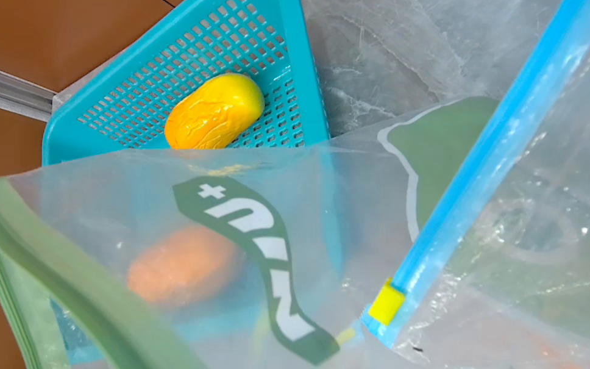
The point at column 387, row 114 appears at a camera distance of 0.36 metres.
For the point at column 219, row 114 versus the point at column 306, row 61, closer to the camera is the point at column 306, row 61.
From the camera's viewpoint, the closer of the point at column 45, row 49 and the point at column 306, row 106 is the point at column 306, row 106.
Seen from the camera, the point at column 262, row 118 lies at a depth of 0.42 metres.
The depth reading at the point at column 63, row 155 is 0.47 metres.
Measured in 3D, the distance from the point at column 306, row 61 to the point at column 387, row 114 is 0.11 metres.
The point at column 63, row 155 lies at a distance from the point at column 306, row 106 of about 0.35 metres.
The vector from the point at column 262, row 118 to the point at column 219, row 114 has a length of 0.05 metres.
